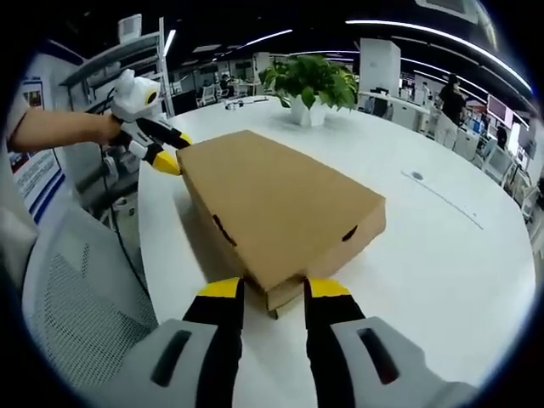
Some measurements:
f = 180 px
**Can you tell how far the point at (269,212) is from the camera?**
roughly 14.2cm

**in the picture how much farther away the point at (160,264) is than the point at (206,195)**
roughly 5.3cm

**Give me the depth of the point at (206,99).**
roughly 451.9cm

**Tell me how far into the scene the point at (331,53) sits, measured from the camera.**
roughly 421.3cm

**Roughly how much farther back than the point at (142,101) is the point at (212,65)?**
roughly 449.2cm

**what's the real distance the point at (331,53) to the point at (212,65)**
roughly 406.1cm

